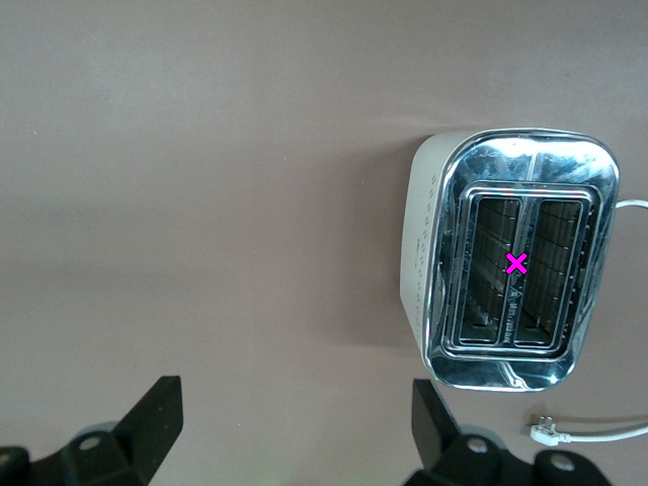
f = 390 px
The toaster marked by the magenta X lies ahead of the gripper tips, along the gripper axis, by 18.9cm.
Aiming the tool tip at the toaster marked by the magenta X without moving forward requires 18.3cm right and 2.1cm up.
